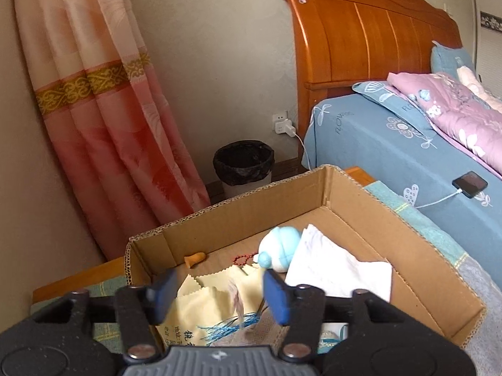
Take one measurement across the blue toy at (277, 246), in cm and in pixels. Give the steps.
Real size ≈ 3.5 cm
Opposite edges: (261, 240), (294, 254)
Size in the image = √((294 − 261)² + (254 − 240)²) = 36 px
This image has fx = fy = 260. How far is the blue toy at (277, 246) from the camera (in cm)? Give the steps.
Depth = focal length × real size ÷ size in the image = 260 × 3.5 ÷ 36 = 25.3 cm
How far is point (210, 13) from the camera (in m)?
0.806
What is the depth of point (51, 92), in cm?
47.1
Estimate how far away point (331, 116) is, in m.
0.887
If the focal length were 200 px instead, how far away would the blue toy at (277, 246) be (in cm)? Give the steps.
Depth = focal length × real size ÷ size in the image = 200 × 3.5 ÷ 36 = 19.4 cm
